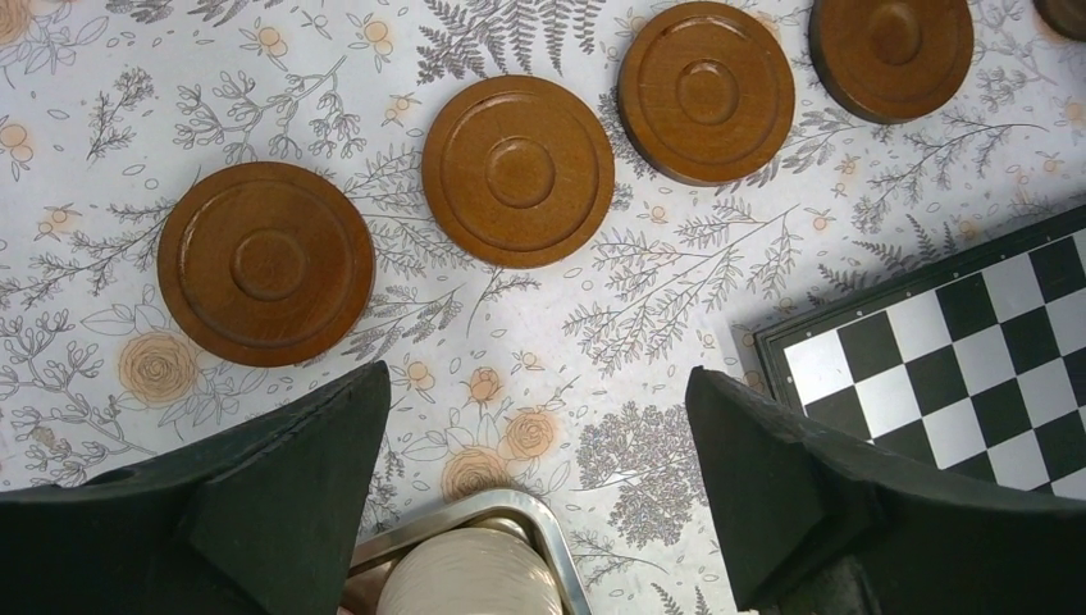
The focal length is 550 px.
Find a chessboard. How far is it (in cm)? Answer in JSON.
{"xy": [932, 364], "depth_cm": 33.6}
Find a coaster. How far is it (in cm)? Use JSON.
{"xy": [265, 249], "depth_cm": 29.4}
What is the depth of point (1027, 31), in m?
0.371
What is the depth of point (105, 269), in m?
0.290
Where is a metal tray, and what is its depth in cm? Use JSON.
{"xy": [500, 509], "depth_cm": 30.8}
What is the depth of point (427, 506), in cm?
31.3
